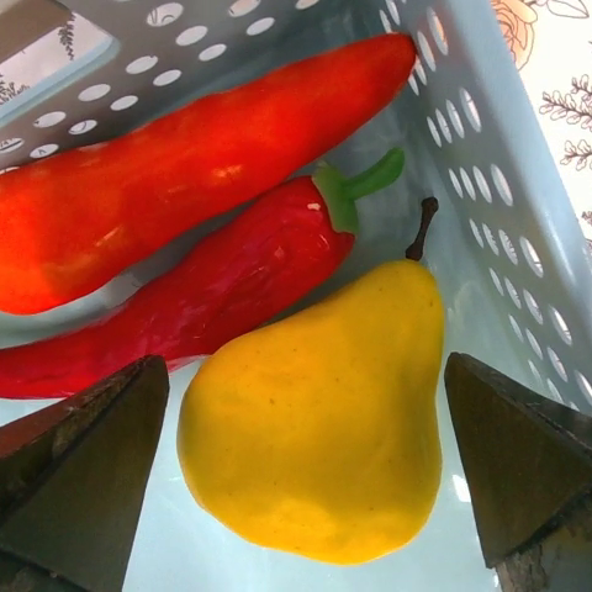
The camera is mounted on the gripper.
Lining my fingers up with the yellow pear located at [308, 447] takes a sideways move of 0.1 centimeters to the right.
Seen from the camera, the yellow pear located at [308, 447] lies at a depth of 12.6 centimeters.
